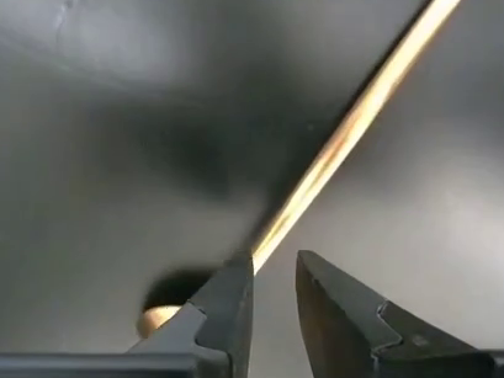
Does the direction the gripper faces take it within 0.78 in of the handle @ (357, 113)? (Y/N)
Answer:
N
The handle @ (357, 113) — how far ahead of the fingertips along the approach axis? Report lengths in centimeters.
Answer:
2.5
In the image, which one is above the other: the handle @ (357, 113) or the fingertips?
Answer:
the handle @ (357, 113)
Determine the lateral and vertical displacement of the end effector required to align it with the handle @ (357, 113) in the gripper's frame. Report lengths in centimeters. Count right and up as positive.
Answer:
(2.3, 3.8)
